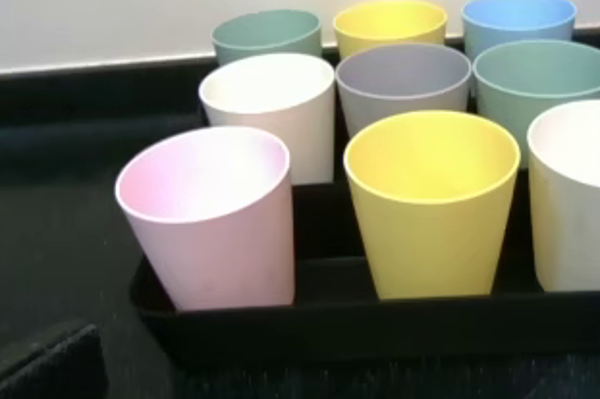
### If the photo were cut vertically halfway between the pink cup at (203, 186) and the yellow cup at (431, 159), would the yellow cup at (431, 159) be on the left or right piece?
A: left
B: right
B

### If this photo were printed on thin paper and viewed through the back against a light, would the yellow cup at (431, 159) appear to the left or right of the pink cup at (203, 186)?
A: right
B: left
B

